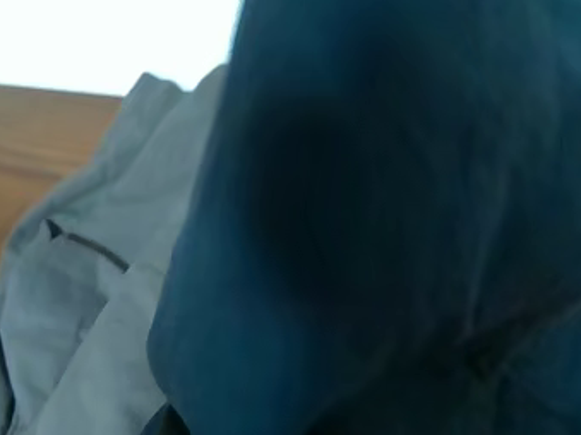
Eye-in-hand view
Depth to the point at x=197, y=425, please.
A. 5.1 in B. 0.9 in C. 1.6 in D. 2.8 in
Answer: D. 2.8 in
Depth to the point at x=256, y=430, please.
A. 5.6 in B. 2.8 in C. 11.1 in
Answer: B. 2.8 in
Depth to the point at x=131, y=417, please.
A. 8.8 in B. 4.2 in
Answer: A. 8.8 in
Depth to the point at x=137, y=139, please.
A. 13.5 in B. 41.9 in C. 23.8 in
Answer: A. 13.5 in
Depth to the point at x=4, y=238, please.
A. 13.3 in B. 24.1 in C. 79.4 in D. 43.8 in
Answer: A. 13.3 in
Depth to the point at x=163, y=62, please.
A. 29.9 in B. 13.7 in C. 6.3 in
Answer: B. 13.7 in
